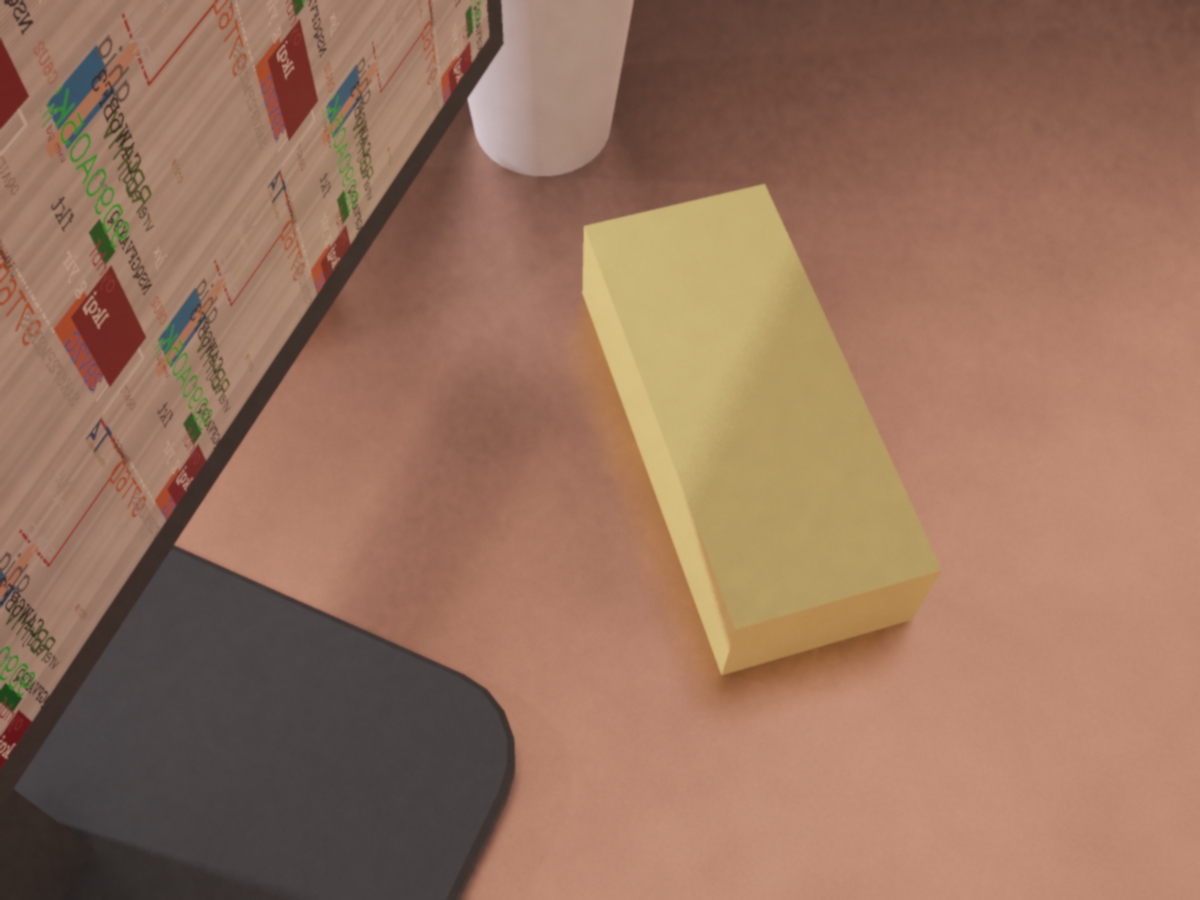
nearest pick (point <36, 16>, the block at <752, 430>) - Point <36, 16>.
depth of point <362, 722> - 375mm.
point <246, 832> or point <165, 190> in front - Point <165, 190>.
point <165, 889>/point <890, 404> closer to camera - Point <165, 889>.
point <164, 666> distance to camera - 381mm.
